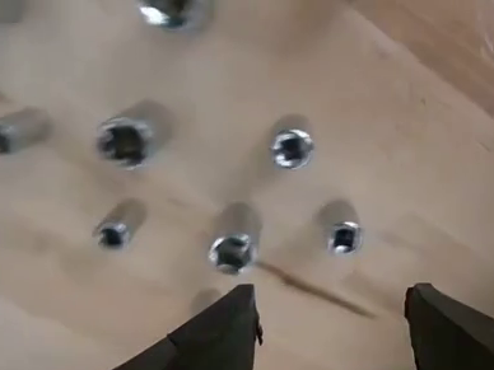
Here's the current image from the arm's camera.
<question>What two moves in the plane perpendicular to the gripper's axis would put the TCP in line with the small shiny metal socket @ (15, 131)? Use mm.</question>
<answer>left 106, up 38</answer>
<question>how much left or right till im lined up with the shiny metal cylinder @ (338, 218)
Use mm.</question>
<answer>right 6</answer>
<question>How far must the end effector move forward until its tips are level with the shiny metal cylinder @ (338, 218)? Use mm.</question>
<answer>60</answer>
